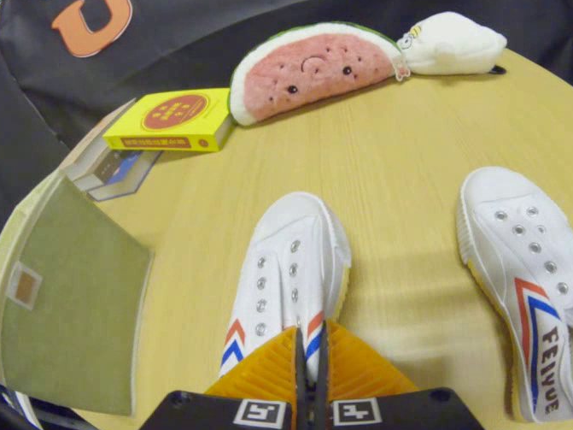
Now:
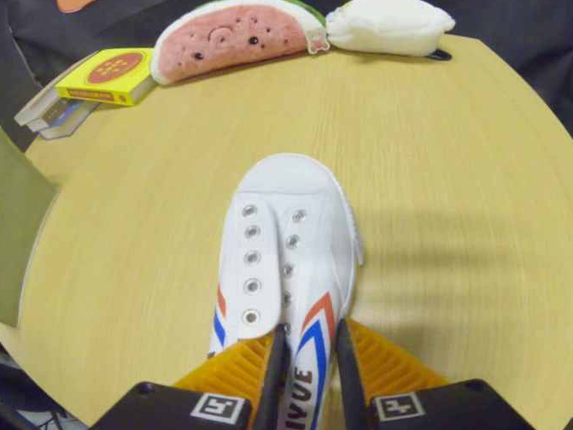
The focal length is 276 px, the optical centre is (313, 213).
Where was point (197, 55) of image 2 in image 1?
[291, 88]
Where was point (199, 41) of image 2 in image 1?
[292, 72]
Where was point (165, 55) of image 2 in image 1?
[252, 90]
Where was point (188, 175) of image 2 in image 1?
[367, 205]
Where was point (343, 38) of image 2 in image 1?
[424, 64]
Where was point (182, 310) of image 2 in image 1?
[451, 334]
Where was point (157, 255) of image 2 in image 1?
[384, 291]
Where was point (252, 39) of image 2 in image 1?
[346, 69]
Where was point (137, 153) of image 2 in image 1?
[266, 194]
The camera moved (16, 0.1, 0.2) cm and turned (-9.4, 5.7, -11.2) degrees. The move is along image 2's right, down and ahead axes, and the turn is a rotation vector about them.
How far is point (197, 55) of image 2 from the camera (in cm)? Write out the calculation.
In image 1: (291, 88)
Lens distortion: too large to triangulate
Depth by eye ≈ 33.1 cm
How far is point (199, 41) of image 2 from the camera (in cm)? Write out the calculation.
In image 1: (292, 72)
Lens distortion: too large to triangulate
Depth by eye ≈ 31.1 cm
